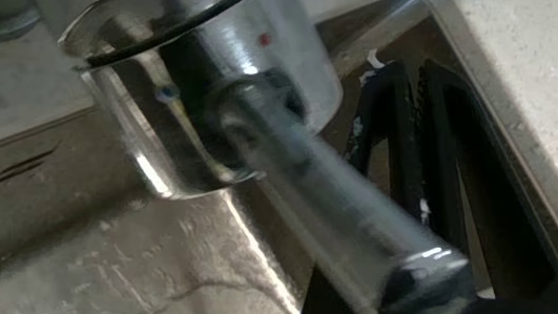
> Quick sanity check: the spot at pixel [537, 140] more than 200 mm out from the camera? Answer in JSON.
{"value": true}
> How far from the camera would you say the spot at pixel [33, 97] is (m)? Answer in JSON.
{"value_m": 0.200}
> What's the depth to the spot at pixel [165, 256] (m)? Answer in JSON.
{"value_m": 0.456}
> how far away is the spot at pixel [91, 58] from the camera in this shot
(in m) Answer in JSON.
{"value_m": 0.138}
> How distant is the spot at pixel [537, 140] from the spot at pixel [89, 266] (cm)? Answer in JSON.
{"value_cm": 26.6}
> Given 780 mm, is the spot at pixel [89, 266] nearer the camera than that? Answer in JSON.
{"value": true}
